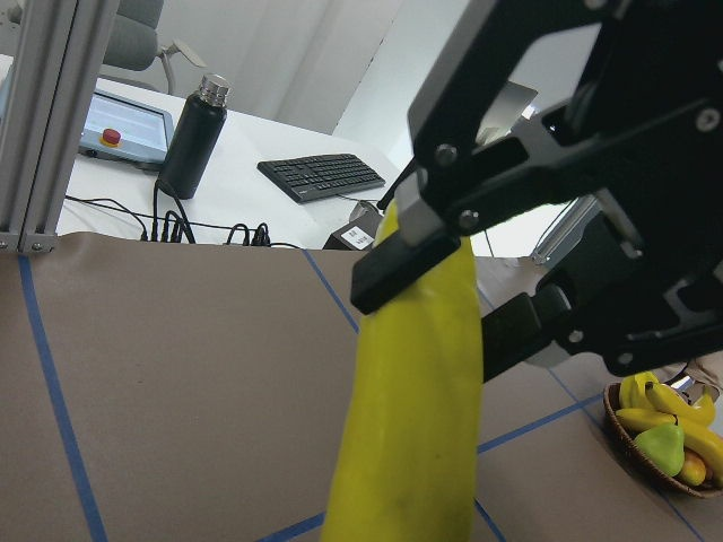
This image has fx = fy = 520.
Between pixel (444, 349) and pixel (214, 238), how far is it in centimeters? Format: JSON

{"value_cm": 80.8}

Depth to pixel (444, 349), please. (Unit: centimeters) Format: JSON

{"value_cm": 17.7}

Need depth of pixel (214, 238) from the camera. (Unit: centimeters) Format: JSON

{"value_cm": 92.6}

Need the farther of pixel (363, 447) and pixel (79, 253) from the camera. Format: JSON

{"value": "pixel (79, 253)"}

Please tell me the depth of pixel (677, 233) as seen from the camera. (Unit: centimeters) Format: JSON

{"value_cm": 15.3}

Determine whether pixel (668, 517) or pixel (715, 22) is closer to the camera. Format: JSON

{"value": "pixel (715, 22)"}

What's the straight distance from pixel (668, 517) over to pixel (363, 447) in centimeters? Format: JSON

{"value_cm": 84.6}

